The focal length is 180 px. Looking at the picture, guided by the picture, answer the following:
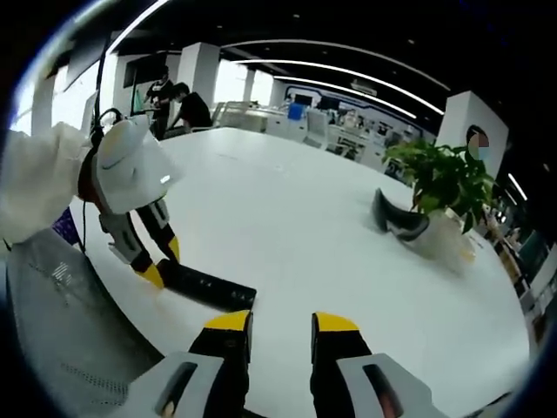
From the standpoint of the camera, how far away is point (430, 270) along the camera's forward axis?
0.33m

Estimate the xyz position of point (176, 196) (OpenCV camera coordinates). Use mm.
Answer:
(-247, -63, 385)

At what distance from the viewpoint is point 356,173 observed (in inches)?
30.95

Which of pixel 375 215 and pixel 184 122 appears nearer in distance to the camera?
pixel 375 215

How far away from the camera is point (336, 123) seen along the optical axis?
3.68 meters

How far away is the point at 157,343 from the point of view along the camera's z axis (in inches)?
5.67

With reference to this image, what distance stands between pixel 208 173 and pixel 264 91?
545.0cm

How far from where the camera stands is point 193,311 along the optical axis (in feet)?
0.64

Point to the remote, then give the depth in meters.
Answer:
(207, 286), 0.212 meters

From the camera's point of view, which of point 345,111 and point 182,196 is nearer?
point 182,196

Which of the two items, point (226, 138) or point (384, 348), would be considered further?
point (226, 138)

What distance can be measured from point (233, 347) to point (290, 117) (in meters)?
3.30

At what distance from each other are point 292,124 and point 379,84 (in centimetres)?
354.9

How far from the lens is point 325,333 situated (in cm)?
7.8

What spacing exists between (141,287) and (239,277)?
15.1cm

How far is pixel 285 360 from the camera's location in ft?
0.55

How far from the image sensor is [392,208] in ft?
1.45

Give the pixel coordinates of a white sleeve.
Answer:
(35,187)

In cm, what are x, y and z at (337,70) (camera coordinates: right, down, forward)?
(147.7, -395.9, 334.8)

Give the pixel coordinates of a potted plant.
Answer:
[444, 178]
